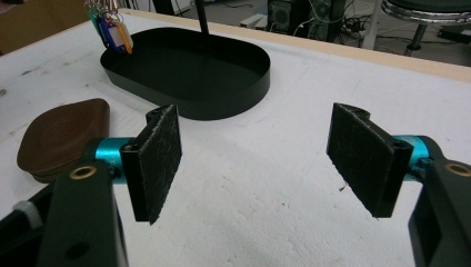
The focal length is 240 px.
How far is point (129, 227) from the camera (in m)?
0.21
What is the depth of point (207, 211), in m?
0.21
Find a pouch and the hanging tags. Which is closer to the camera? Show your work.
Pouch: pixel (60, 136), depth ≈ 26.7 cm
Hanging tags: pixel (113, 29), depth ≈ 36.8 cm
Comparison: 26.7 < 36.8
Closer to the camera: pouch
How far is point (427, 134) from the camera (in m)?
0.24
